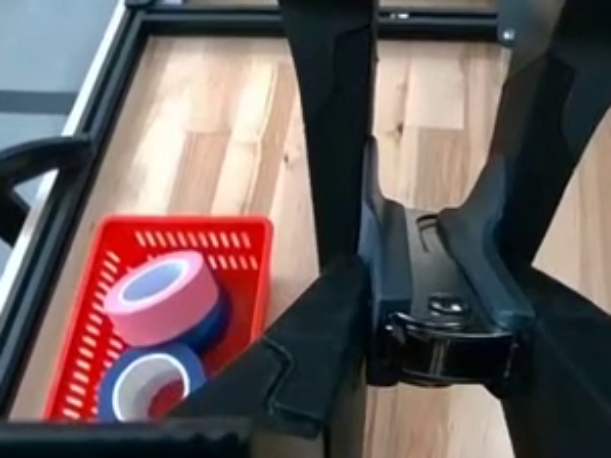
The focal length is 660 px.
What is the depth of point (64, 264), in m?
0.47
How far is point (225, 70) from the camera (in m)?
0.56
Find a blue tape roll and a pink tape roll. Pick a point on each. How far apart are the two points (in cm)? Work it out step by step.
Blue tape roll: pixel (150, 367), depth ≈ 37.5 cm
Pink tape roll: pixel (164, 299), depth ≈ 36.7 cm
Gap in the image plane ≈ 4.1 cm
Depth gap = 37.5 - 36.7 = 0.8 cm
Straight-line distance = √(gap in the image plane² + depth gap²) = √(4.1² + 0.8²) = 4.2 cm
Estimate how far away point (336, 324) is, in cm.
8.0
